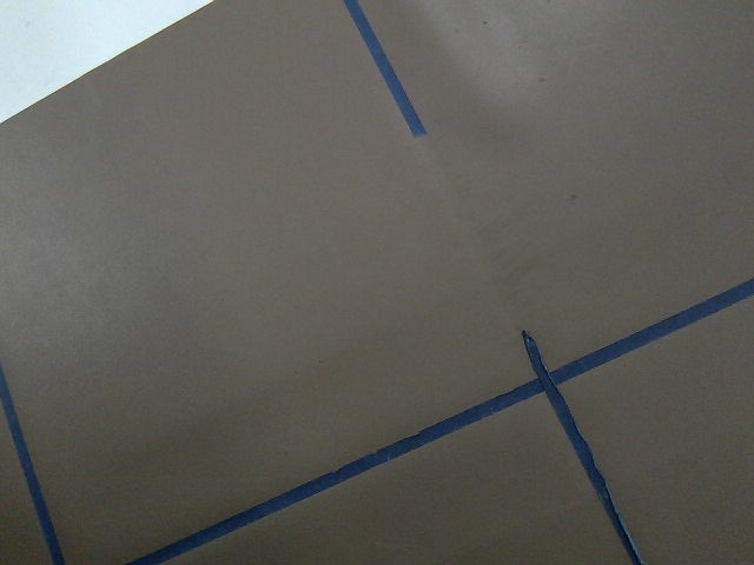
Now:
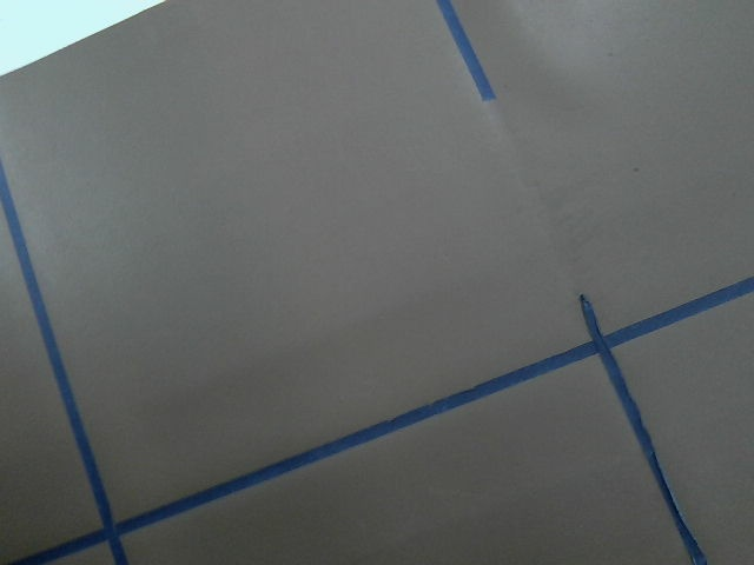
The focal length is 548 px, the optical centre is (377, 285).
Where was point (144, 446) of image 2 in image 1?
[97, 506]
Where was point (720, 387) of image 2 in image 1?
[677, 422]
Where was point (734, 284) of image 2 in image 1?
[685, 310]
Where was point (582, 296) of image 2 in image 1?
[524, 331]
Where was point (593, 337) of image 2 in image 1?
[538, 374]
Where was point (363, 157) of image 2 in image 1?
[297, 202]
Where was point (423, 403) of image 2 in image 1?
[367, 451]
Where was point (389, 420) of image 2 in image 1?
[334, 471]
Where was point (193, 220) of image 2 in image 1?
[136, 277]
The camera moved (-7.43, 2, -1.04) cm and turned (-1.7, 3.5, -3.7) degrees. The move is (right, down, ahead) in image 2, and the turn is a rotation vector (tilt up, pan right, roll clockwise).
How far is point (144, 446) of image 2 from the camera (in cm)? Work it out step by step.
In image 1: (97, 506)
Lens distortion: small
Corrected for the turn = (97, 506) rotated by (1.7, -3.5, 3.7) degrees = (43, 475)
Shift in x = 43 - 144 = -101 px
Pixels from centre = 43 - 377 = -334 px
Depth = (focal length * move right - pixels from centre * move ahead) / shift = (548 * (-7.43) - (-334) * (-1.04)) / (-101) = (-4071.64 - 347.36) / (-101) = -4419 / (-101) = 43.8 cm
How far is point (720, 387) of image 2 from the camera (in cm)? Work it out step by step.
In image 1: (677, 422)
Lens distortion: small
Corrected for the turn = (677, 422) rotated by (1.7, -3.5, 3.7) degrees = (624, 418)
Shift in x = 624 - 720 = -96 px
Pixels from centre = 624 - 377 = 247 px
Depth = (focal length * move right - pixels from centre * move ahead) / shift = (548 * (-7.43) - 247 * (-1.04)) / (-96) = (-4071.64 - (-256.88)) / (-96) = -3814.76 / (-96) = 39.7 cm
